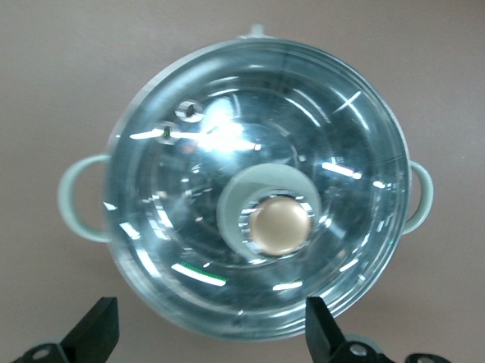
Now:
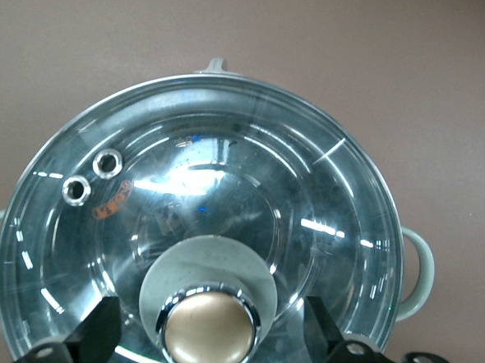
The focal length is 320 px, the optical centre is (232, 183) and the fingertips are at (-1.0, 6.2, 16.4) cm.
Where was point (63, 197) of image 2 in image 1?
[156, 139]
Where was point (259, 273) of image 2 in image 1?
[307, 189]
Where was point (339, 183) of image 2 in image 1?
[359, 127]
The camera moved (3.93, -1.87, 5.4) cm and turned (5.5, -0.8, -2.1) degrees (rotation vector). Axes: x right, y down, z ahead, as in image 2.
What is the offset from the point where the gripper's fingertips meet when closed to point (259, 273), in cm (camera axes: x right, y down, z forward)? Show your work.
Match in image 1: (307, 189)
Lens distortion: small
With the camera's turn undone = (307, 189) rotated by (-5.5, 0.8, 2.1) degrees = (311, 223)
Parallax in x = 311 - 259 = 52 px
Pixels from centre = 311 - 232 = 79 px
Depth = (focal length * move right - pixels from centre * move ahead) / parallax = (320 * 3.93 - 79 * 5.4) / 52 = (1257.6 - 426.6) / 52 = 831 / 52 = 16.0 cm
Right of the camera = (x - centre x) * depth / focal length = (259 - 232) * 16.0 / 320 = 1.4 cm
Down from the camera = (y - centre y) * depth / focal length = (273 - 183) * 16.0 / 320 = 4.5 cm
Offset = (right, down, depth) - fingertips = (1.4, 4.5, 16.0) - (-1.0, 6.2, 16.4) = (2.4, -1.7, -0.4) cm
Would closing now pinch that exact spot? maybe
